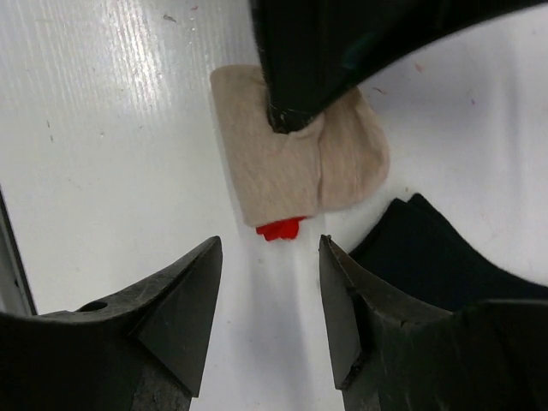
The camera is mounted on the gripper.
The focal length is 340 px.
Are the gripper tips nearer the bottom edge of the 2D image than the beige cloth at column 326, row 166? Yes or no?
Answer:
Yes
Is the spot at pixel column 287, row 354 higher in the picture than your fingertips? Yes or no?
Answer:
No
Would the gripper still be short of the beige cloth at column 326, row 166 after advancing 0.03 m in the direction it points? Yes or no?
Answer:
Yes
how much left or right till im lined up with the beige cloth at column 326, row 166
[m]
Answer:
0.031 m right
